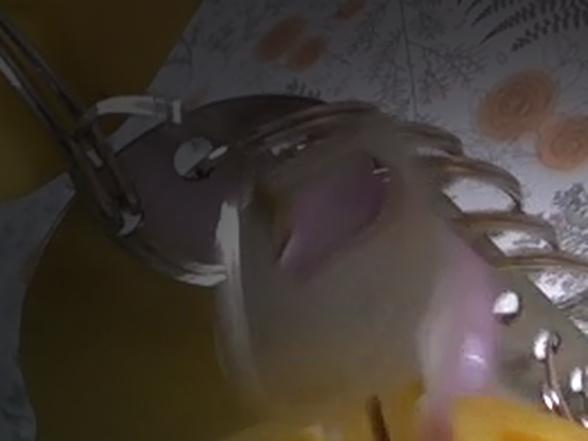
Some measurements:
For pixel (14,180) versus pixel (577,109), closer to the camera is pixel (14,180).
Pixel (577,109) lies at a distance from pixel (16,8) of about 32 centimeters.
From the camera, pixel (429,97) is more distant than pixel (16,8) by 36 centimeters.
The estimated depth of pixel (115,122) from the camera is 8 centimeters.
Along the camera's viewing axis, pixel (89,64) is 8 centimeters out.
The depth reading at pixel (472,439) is 8 centimeters.
